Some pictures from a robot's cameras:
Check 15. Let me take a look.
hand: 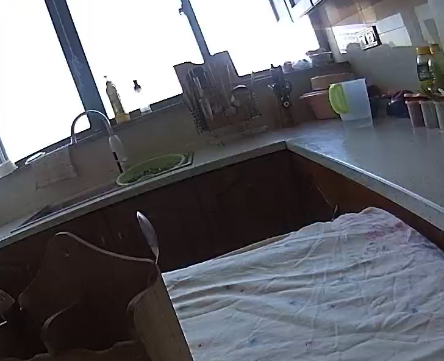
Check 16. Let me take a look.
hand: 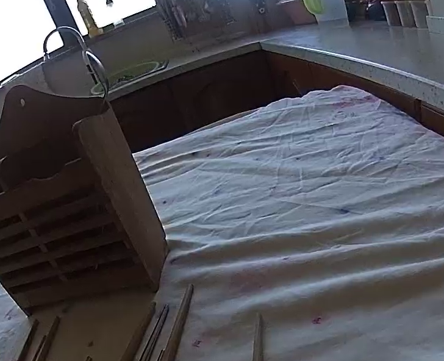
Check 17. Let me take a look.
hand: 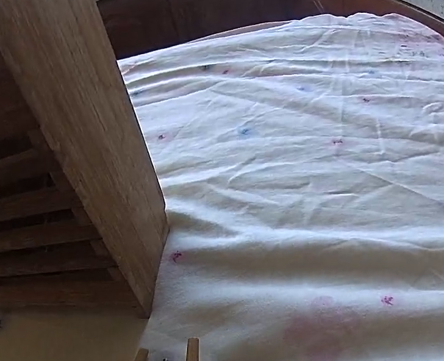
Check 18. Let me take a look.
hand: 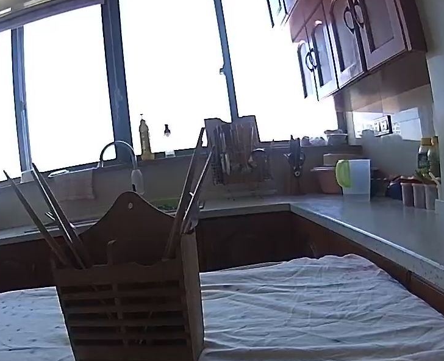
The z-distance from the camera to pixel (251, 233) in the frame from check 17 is 0.2 m.
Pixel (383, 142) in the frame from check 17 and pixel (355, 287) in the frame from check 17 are 0.1 m apart.
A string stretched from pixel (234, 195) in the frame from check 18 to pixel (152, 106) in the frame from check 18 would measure 0.8 m.
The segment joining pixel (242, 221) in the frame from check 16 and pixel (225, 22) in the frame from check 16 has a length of 1.5 m.
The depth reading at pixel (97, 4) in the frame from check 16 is 1.7 m.
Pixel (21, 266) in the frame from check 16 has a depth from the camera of 0.3 m.
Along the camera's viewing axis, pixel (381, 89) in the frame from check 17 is 0.3 m out.
